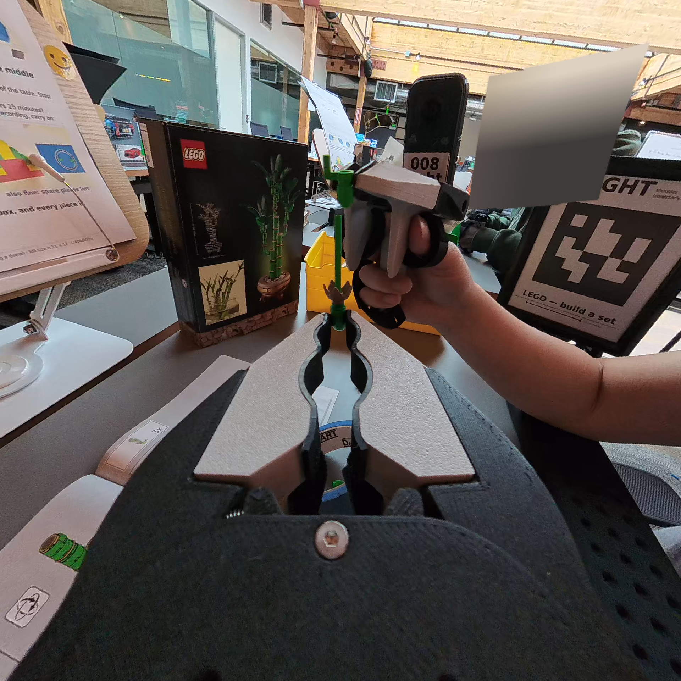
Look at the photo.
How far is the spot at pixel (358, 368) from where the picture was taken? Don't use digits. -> one hundred two millimetres
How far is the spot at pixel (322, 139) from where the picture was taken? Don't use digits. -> one thousand one hundred eighty-three millimetres
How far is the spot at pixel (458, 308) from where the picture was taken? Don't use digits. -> two hundred fifty-seven millimetres
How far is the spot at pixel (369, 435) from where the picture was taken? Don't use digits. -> seventy-three millimetres
